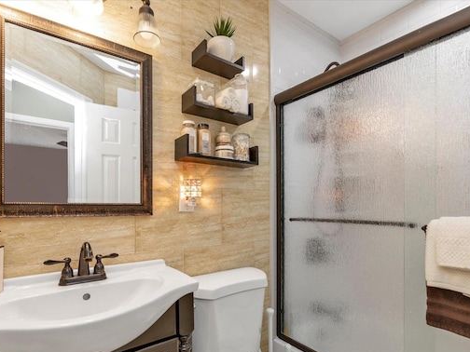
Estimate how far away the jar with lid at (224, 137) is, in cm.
147.7
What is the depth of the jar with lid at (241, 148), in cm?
153.6
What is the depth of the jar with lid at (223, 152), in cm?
145.8
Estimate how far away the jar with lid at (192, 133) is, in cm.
138.3
